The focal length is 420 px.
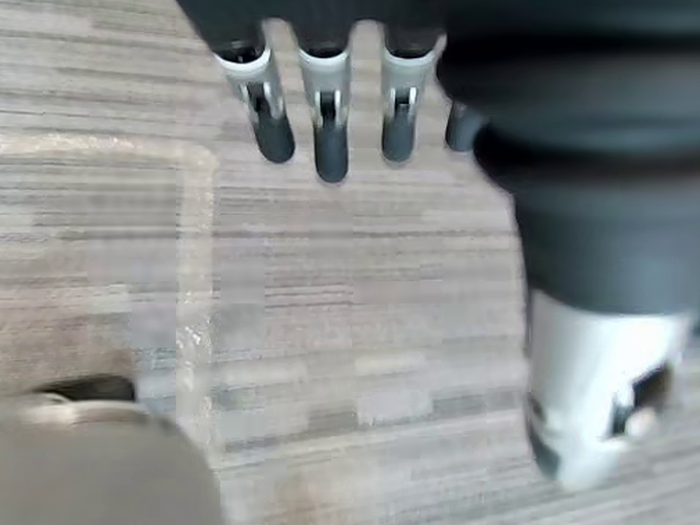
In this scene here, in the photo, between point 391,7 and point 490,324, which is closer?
point 391,7

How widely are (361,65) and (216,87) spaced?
0.238m

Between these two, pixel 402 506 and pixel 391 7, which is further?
pixel 402 506

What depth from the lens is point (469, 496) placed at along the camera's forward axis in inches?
22.70

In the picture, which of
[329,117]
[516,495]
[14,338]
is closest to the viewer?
[329,117]

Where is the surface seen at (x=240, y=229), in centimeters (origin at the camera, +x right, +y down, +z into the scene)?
(-14.8, -4.7, 57.9)

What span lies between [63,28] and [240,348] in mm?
495

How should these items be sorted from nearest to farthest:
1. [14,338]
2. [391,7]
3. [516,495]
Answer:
[391,7], [14,338], [516,495]

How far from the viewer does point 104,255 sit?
0.531m

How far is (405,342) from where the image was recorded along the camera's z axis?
23.64 inches

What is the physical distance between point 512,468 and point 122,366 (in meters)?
0.534

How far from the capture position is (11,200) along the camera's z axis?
0.519 metres

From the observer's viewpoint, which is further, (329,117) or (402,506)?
(402,506)

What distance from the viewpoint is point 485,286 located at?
65.5 cm

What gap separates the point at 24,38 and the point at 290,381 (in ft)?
1.870

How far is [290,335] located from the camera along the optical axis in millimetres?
564

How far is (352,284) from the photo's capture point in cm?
60.1

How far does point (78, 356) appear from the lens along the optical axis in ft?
1.643

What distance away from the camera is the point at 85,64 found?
573 millimetres

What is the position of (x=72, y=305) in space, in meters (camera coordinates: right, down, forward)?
(-0.324, 0.050, 0.511)

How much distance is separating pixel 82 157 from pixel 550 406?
62.8 centimetres

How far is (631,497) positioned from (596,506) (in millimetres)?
68

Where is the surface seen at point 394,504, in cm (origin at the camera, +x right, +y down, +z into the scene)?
(5.9, 31.1, 54.9)
